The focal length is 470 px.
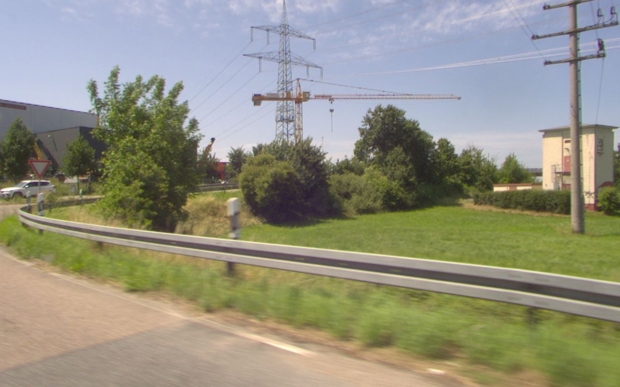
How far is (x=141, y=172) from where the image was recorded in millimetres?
21418

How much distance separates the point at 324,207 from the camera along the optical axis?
5239 centimetres

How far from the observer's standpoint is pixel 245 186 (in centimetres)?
4235

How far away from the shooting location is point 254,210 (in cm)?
4324

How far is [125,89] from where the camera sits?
26.2 metres

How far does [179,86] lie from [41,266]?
17996 mm

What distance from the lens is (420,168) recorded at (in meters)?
78.4

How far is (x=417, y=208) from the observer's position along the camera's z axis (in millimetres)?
67480

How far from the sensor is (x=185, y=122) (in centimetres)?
2671

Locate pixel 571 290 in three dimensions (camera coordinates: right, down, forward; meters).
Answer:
(7.82, 2.79, 14.71)

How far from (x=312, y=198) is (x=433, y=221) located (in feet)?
42.5

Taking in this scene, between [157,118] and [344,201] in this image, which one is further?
[344,201]

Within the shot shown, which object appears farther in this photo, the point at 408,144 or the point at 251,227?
the point at 408,144

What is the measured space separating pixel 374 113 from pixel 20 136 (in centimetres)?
4755

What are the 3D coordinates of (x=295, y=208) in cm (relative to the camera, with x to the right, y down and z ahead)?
(-149, 142, 4602)

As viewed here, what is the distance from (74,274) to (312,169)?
1687 inches

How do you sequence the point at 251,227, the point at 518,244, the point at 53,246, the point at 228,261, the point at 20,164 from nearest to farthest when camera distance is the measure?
the point at 228,261 < the point at 53,246 < the point at 518,244 < the point at 251,227 < the point at 20,164

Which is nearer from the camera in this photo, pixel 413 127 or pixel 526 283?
pixel 526 283

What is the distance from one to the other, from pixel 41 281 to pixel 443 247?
2124 centimetres

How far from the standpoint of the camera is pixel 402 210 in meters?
64.4

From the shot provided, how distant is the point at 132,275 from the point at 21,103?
79.0 m

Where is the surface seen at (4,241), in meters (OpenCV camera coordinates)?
(-8.34, 1.26, 12.53)

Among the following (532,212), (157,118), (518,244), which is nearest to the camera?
(157,118)
